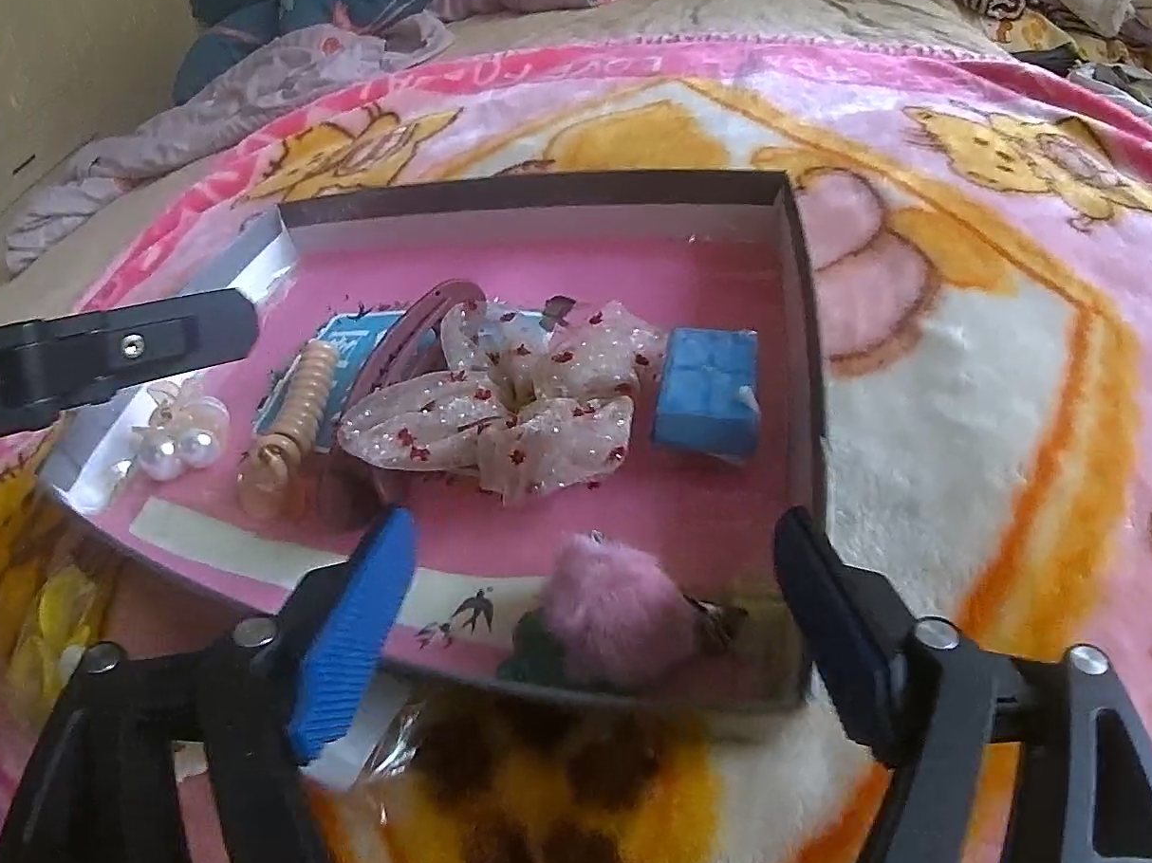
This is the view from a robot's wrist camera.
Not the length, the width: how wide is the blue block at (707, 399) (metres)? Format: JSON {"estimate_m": 0.028}
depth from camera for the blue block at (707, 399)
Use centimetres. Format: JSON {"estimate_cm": 16.7}
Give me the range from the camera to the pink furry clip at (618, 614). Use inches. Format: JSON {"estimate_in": 4.6}
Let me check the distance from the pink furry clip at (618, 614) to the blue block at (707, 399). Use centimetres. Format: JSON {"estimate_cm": 7.1}
